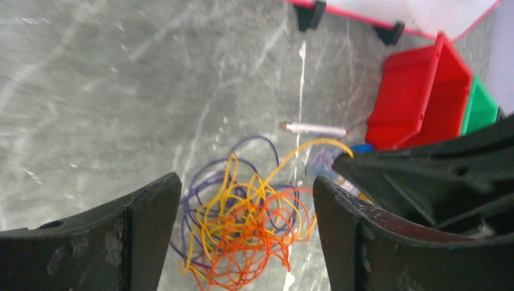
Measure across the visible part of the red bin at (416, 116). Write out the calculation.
Physical size ≈ 13.2 cm
Edge pixels: (380, 84), (466, 104)
Apparent size = sqrt((466 - 380)^2 + (104 - 84)^2) = 88 px
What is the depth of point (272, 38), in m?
0.297
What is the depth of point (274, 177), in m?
0.310
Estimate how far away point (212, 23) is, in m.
0.258
